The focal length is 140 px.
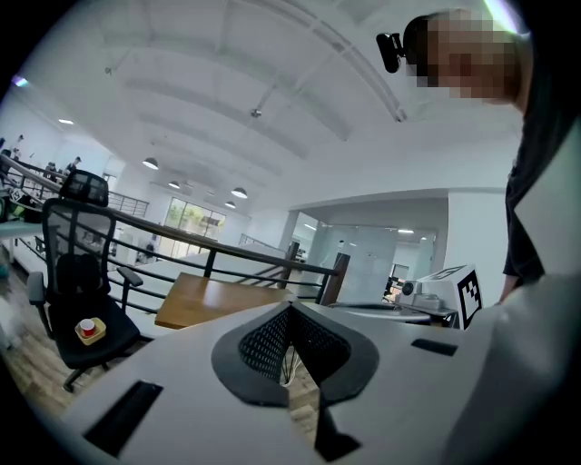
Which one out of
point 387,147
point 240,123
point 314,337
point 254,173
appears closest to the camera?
point 314,337

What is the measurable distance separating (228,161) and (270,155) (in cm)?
158.6

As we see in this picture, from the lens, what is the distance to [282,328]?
8.7 cm

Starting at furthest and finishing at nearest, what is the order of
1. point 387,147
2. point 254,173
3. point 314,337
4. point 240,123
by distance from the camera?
point 254,173 > point 240,123 > point 387,147 > point 314,337

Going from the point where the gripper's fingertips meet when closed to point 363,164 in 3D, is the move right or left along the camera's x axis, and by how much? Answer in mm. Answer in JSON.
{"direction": "right", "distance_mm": 1247}

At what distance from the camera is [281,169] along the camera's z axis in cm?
418.4

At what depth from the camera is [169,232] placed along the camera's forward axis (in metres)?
0.852

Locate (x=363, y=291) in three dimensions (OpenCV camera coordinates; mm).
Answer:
(1887, 1464, 3091)

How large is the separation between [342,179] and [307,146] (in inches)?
59.20

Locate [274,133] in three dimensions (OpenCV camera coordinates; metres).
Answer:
(-0.363, -2.477, 2.913)

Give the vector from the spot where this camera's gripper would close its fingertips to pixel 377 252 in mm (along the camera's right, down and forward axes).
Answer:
(2248, 420, 3047)

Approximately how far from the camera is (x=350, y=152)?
2.264 m

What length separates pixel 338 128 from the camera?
2194 mm

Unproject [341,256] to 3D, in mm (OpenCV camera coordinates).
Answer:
(736, 310, 1841)

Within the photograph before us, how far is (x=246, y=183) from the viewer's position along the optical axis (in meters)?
5.104

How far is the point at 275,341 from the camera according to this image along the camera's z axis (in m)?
0.076

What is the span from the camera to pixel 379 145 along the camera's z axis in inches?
69.37

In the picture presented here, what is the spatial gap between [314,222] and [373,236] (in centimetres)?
195.9

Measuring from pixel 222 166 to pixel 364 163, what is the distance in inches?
177.50

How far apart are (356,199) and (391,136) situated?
1.201m

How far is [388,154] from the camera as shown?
1.639m

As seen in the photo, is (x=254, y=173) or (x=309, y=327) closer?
(x=309, y=327)

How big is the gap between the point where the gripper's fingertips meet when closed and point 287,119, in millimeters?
3439

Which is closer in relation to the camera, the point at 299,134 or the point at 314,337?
the point at 314,337

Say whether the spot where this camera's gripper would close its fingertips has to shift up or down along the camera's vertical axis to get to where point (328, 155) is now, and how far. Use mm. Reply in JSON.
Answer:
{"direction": "up", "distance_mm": 1843}

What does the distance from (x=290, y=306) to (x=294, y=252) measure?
2.941 meters

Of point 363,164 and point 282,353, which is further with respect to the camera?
point 363,164
